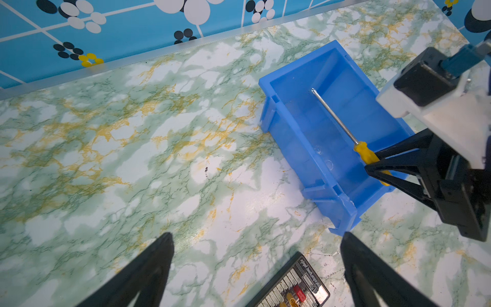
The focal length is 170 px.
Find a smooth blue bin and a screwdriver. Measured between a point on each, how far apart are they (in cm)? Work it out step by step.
Smooth blue bin: pixel (317, 166), depth ≈ 21.8 cm
Screwdriver: pixel (369, 157), depth ≈ 22.9 cm
Offset across the image ≈ 7.3 cm
Depth offset = 22.9 - 21.8 = 1.1 cm
Total distance = √(offset across the image² + depth offset²) = √(7.3² + 1.1²) = 7.4 cm
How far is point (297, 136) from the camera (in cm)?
22.5
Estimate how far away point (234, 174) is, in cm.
31.0
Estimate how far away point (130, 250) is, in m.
0.261
